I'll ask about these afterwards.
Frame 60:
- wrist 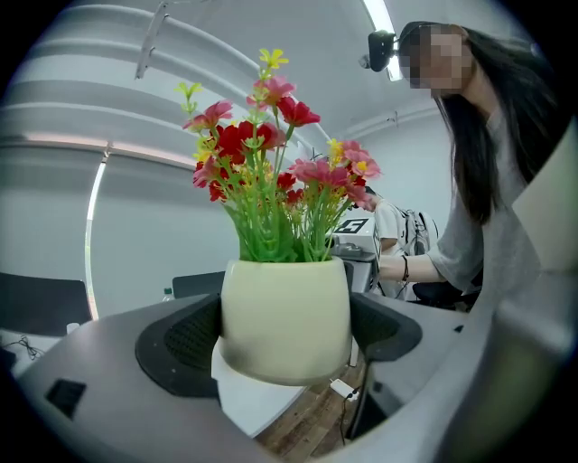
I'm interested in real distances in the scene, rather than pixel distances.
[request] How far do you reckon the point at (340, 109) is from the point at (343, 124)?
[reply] The distance is about 29.0 cm.
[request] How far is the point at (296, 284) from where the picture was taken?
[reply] Depth: 6.2 cm.
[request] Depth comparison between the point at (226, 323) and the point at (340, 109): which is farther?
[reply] That would be the point at (340, 109).
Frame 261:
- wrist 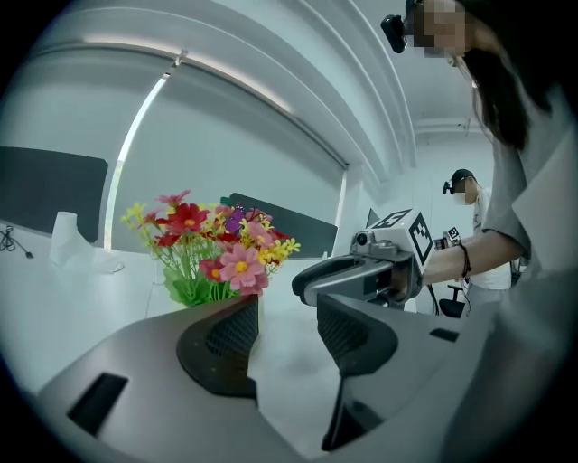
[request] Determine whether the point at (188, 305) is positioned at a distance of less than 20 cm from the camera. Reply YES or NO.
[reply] YES
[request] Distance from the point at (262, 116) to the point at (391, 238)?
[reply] About 98.4 cm, straight-line.
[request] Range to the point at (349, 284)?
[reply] About 12.5 cm from the camera.
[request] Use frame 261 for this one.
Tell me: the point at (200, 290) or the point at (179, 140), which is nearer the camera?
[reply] That would be the point at (200, 290).
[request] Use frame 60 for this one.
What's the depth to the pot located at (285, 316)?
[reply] I'd say 5.9 cm.
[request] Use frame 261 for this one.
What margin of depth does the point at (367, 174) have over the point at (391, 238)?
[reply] By about 121.2 cm.
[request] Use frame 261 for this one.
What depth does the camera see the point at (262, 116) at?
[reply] It's about 72.1 cm away.
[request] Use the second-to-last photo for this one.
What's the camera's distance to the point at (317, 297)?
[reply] Estimated at 6.2 cm.
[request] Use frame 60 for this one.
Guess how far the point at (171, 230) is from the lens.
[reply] About 69.2 cm.
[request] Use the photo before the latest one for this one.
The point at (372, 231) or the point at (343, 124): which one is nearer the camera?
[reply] The point at (372, 231) is in front.
